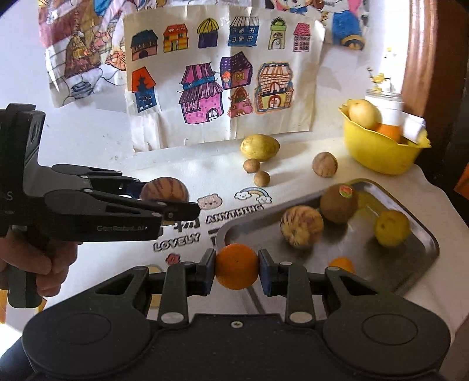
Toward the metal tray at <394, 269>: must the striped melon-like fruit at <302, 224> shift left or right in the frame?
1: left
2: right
2
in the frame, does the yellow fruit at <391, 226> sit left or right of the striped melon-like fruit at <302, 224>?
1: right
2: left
1
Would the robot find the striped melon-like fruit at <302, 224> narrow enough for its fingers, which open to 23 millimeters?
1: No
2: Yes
1
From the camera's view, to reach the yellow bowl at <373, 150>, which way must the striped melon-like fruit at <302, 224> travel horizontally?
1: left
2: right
2
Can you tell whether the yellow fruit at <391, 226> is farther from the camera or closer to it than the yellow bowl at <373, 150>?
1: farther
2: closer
2
